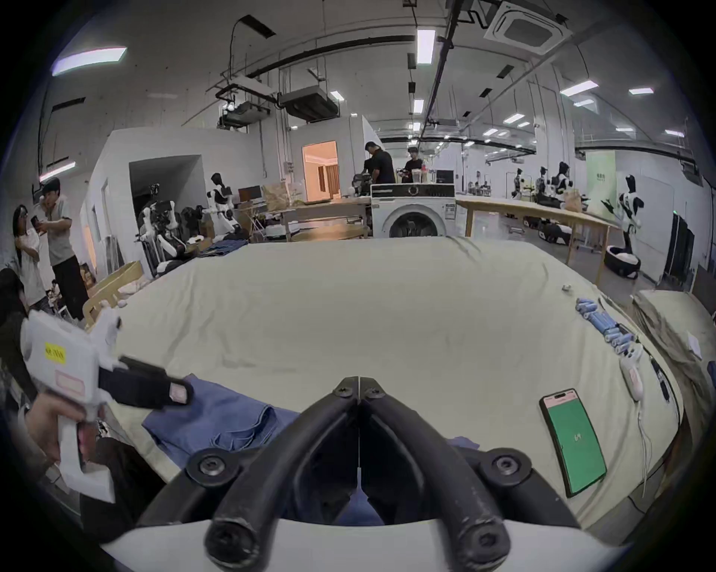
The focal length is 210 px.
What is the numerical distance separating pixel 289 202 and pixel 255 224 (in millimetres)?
3169

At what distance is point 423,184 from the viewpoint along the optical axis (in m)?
1.263

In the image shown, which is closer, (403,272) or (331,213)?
(403,272)

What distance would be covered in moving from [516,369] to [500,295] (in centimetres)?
25.1

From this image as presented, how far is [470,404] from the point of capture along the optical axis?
0.232m

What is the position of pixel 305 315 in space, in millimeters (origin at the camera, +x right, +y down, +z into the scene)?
(-119, 65, 466)

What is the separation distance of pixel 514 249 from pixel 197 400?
115.5 centimetres

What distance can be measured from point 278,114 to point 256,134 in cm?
86.9

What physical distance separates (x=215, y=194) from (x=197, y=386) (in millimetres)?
3992

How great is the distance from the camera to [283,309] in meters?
0.493

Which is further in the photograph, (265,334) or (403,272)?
(403,272)

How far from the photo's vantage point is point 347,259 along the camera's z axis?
79.2 centimetres

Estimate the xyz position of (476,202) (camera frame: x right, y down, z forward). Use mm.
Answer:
(789, -560, 1203)

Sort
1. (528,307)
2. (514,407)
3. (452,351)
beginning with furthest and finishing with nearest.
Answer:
(528,307) > (452,351) > (514,407)

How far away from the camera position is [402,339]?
1.212 ft

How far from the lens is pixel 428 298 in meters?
0.486

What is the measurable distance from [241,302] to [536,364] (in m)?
0.691

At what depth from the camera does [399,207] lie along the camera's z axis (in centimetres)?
136.0

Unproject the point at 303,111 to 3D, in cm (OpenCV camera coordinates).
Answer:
(-140.4, -451.1, 414.6)

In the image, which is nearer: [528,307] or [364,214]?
[528,307]

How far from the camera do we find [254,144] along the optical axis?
4875 mm

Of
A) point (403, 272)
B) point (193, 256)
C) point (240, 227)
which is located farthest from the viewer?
point (240, 227)

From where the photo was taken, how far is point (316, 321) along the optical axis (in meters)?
0.442
